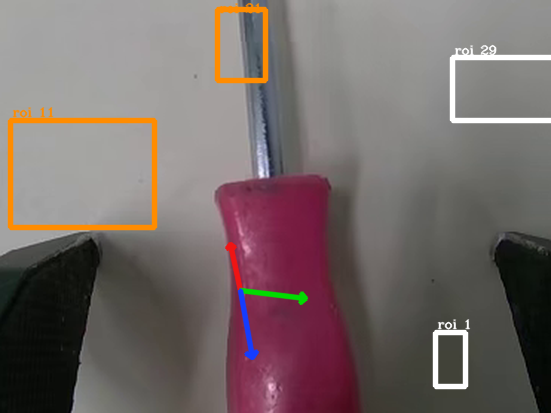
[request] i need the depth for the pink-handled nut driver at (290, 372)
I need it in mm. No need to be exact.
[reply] 84 millimeters
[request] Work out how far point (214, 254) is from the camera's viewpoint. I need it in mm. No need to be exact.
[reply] 100 millimeters
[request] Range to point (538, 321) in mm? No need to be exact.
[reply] 87 millimeters
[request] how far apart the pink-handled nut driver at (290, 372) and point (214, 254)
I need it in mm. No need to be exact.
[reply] 26 millimeters
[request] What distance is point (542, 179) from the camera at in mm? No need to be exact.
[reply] 102 millimeters
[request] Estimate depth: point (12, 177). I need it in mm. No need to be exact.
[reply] 102 millimeters
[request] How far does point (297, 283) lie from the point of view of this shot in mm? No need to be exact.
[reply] 89 millimeters
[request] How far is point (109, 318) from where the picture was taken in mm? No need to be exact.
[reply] 99 millimeters
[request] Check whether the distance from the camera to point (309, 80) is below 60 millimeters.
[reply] no
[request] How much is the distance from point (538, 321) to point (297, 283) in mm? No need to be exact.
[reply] 35 millimeters
